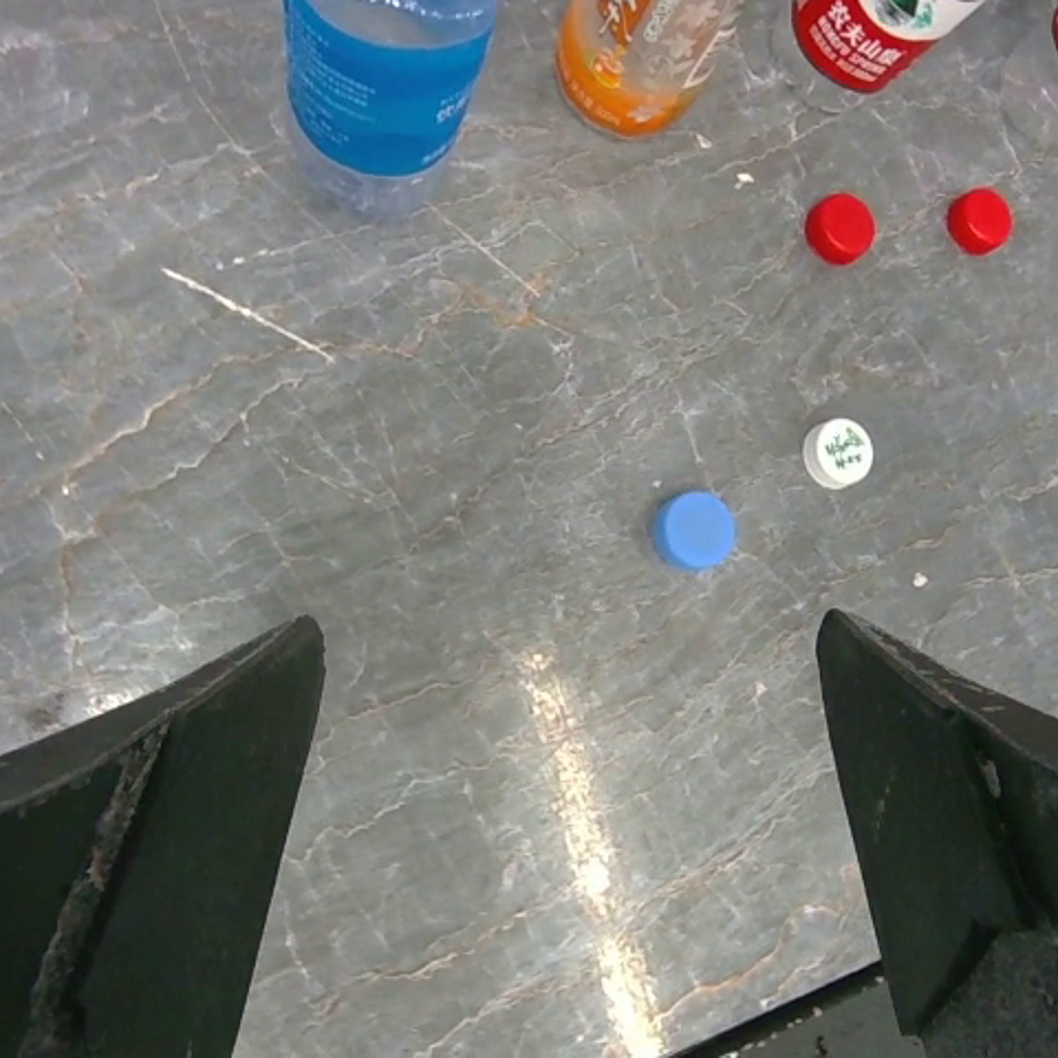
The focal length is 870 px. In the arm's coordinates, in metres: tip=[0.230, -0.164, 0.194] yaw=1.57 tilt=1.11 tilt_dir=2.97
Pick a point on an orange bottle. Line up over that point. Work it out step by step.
Orange bottle: at (638, 60)
Spot straight below the gripper: (417, 675)
Gap right in the picture ≈ 0.069 m
Gap up in the picture ≈ 0.232 m
Picture right, in the arm's axes = (cos(yaw), sin(yaw)) = (cos(1.57), sin(1.57)) = (0.001, 1.000)
Picture up, in the arm's axes = (-sin(yaw), cos(yaw)) = (-1.000, 0.001)
Move = gap right * picture right + gap up * picture up = 0.069 * (0.001, 1.000) + 0.232 * (-1.000, 0.001) = (-0.232, 0.069) m
Goal = tip + move = (0.230, -0.164) + (-0.232, 0.069) = (-0.002, -0.095) m
Distance to move = sqrt((-0.232)^2 + 0.069^2) = 0.242 m
Already lined up (within 0.02 m)? 0.242 >= 0.02, so no
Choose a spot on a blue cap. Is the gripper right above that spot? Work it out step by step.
Blue cap: at (695, 534)
Spot straight below the gripper: (417, 675)
Gap right in the picture ≈ 0.110 m
Gap up in the picture ≈ 0.057 m
Picture right, in the arm's axes = (cos(yaw), sin(yaw)) = (cos(1.57), sin(1.57)) = (0.001, 1.000)
Picture up, in the arm's axes = (-sin(yaw), cos(yaw)) = (-1.000, 0.001)
Move = gap right * picture right + gap up * picture up = 0.110 * (0.001, 1.000) + 0.057 * (-1.000, 0.001) = (-0.057, 0.110) m
Goal = tip + move = (0.230, -0.164) + (-0.057, 0.110) = (0.173, -0.054) m
Distance to move = sqrt((-0.057)^2 + 0.110^2) = 0.124 m
Lined up (within 0.02 m)? 0.124 >= 0.02, so no
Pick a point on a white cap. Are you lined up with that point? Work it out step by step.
White cap: at (838, 450)
Spot straight below the gripper: (417, 675)
Gap right in the picture ≈ 0.180 m
Gap up in the picture ≈ 0.098 m
Picture right, in the arm's axes = (cos(yaw), sin(yaw)) = (cos(1.57), sin(1.57)) = (0.001, 1.000)
Picture up, in the arm's axes = (-sin(yaw), cos(yaw)) = (-1.000, 0.001)
Move = gap right * picture right + gap up * picture up = 0.180 * (0.001, 1.000) + 0.098 * (-1.000, 0.001) = (-0.098, 0.180) m
Goal = tip + move = (0.230, -0.164) + (-0.098, 0.180) = (0.132, 0.016) m
Distance to move = sqrt((-0.098)^2 + 0.180^2) = 0.205 m
Lined up (within 0.02 m)? 0.205 >= 0.02, so no
